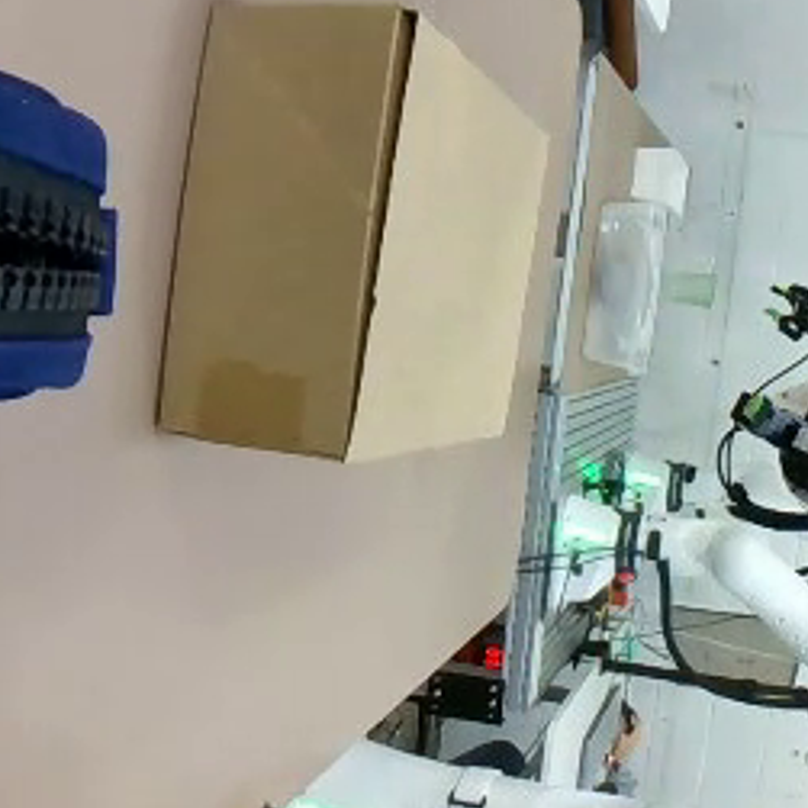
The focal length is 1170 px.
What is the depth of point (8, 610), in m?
0.383
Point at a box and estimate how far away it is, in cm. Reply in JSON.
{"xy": [362, 197], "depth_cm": 42.7}
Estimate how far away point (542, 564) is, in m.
2.003
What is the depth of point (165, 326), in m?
0.457
